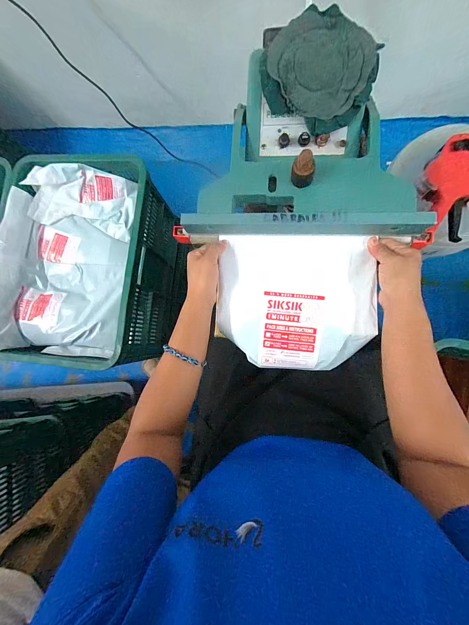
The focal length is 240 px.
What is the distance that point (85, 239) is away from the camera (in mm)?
680

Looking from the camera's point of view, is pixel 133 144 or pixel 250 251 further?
pixel 133 144

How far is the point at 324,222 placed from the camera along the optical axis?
351 mm

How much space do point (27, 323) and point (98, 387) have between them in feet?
1.546

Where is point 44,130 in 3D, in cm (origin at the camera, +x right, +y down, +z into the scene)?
(-90.8, -86.7, 116.8)

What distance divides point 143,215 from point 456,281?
3.922 ft

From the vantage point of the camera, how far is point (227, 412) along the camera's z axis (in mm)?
447

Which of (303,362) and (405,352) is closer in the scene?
(405,352)

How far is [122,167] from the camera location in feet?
2.081

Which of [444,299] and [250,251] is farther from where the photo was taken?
[444,299]

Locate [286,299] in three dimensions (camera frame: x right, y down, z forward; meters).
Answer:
(0.084, -0.021, 0.395)

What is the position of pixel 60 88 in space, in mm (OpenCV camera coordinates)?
(-781, -1006, 1097)

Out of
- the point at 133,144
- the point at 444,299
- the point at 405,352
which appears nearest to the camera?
the point at 405,352

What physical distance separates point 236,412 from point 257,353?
0.122 metres

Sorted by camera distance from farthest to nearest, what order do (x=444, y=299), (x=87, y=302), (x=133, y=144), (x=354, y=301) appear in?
(x=133, y=144) > (x=444, y=299) > (x=87, y=302) > (x=354, y=301)

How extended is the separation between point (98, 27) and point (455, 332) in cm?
173.2

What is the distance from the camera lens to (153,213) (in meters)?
0.666

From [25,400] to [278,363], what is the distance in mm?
1078

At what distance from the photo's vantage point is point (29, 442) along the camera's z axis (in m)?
0.562

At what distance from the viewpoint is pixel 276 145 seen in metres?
0.389

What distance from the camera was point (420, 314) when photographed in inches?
12.65

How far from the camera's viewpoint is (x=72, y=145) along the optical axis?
3.597 feet

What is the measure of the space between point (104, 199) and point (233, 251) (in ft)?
1.629
